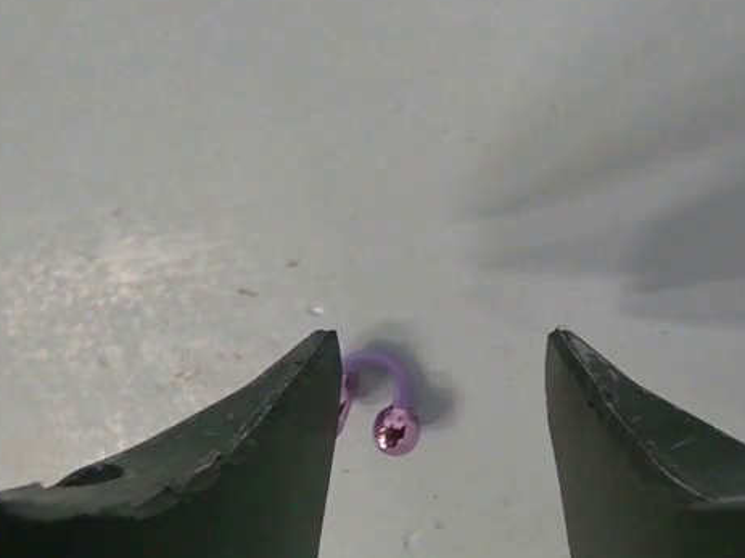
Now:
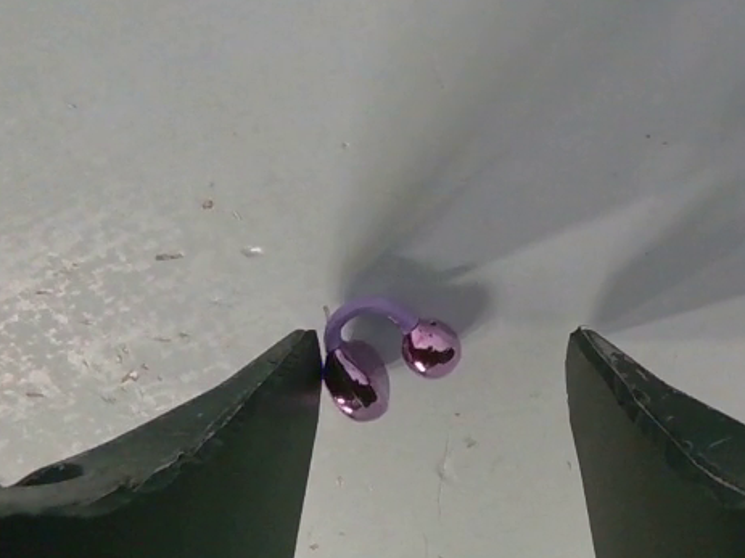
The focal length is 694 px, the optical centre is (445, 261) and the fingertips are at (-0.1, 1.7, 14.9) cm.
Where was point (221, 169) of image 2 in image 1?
[313, 241]
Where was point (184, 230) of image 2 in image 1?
[267, 277]
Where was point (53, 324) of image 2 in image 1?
[141, 314]
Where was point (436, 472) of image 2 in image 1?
[403, 541]
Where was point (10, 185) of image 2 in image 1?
[150, 201]
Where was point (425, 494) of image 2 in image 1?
[388, 557]
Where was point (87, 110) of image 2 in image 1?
[228, 166]
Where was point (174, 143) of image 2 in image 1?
[283, 209]
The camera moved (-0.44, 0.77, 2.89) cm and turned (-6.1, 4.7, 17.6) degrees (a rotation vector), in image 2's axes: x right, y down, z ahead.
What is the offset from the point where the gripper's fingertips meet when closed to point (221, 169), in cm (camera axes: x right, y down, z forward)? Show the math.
In image 1: (313, 241)
Lens distortion: small
Without the rotation = (313, 241) rotated by (6.1, -4.7, -17.6) degrees = (242, 217)
Disparity in y = 217 - 169 = 48 px
Pixels from centre = 217 - 261 = -44 px
Depth = (focal length * move down - pixels from centre * move ahead) / disparity = (694 * 0.77 - (-44) * 2.89) / 48 = (534.38 - (-127.16)) / 48 = 661.54 / 48 = 13.8 cm
Right of the camera = (x - centre x) * depth / focal length = (221 - 445) * 13.8 / 694 = -4.5 cm
Down from the camera = (y - centre y) * depth / focal length = (169 - 261) * 13.8 / 694 = -1.8 cm
Offset = (right, down, depth) - fingertips = (-4.5, -1.8, 13.8) - (-0.1, 1.7, 14.9) = (-4.4, -3.5, -1.1) cm
If I closed now, would that point be between the fingertips? no
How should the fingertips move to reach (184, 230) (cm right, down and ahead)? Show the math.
In image 1: (267, 277)
Lens distortion: small
Without the rotation = (267, 277) rotated by (6.1, -4.7, -17.6) degrees = (208, 267)
Disparity in y = 267 - 230 = 37 px
Pixels from centre = 267 - 261 = 6 px
Depth = (focal length * move down - pixels from centre * move ahead) / disparity = (694 * 0.77 - 6 * 2.89) / 37 = (534.38 - 17.34) / 37 = 517.04 / 37 = 14.0 cm
Right of the camera = (x - centre x) * depth / focal length = (184 - 445) * 14.0 / 694 = -5.3 cm
Down from the camera = (y - centre y) * depth / focal length = (230 - 261) * 14.0 / 694 = -0.6 cm
Offset = (right, down, depth) - fingertips = (-5.3, -0.6, 14.0) - (-0.1, 1.7, 14.9) = (-5.2, -2.3, -0.9) cm
If I closed now, would that point be between the fingertips? no
